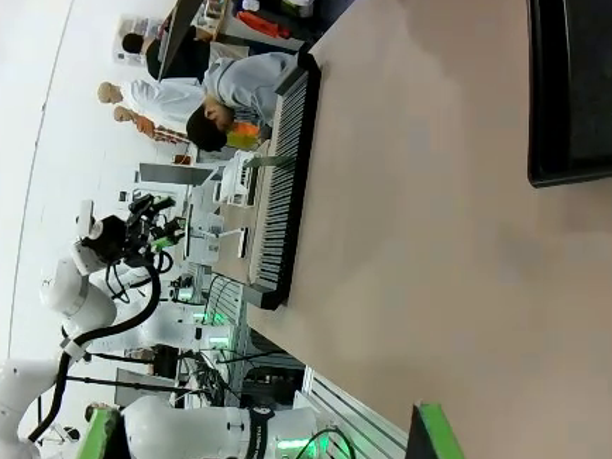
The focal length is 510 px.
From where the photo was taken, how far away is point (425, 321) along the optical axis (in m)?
0.465

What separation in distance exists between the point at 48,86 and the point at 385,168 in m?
4.946

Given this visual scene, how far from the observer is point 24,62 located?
14.558ft

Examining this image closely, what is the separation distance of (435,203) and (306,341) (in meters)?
0.370

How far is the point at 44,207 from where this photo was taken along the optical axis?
4566 millimetres

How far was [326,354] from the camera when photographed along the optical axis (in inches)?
27.10

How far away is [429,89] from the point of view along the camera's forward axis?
1.732 feet

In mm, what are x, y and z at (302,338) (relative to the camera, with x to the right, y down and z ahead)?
(-4, 173, 792)

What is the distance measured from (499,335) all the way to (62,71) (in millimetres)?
5231

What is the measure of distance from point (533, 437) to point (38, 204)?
5103 millimetres

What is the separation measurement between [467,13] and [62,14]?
528.1 centimetres

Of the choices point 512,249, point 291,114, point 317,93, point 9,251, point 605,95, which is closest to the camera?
point 605,95

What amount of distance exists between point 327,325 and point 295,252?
22.7 cm

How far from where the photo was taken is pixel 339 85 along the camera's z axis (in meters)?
0.821

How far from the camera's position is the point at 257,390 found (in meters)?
2.221

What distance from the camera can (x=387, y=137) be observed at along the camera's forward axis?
61.5cm

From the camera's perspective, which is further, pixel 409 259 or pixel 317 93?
pixel 317 93

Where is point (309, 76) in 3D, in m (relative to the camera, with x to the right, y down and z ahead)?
(0.010, -0.283, 0.912)

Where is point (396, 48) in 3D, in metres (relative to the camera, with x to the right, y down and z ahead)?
(0.119, -0.232, 0.617)

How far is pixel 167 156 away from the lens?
4963mm

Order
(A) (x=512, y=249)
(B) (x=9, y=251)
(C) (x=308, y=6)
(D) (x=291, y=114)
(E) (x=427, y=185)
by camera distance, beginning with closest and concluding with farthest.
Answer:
(A) (x=512, y=249) → (E) (x=427, y=185) → (D) (x=291, y=114) → (C) (x=308, y=6) → (B) (x=9, y=251)

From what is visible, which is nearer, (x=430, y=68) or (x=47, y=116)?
(x=430, y=68)
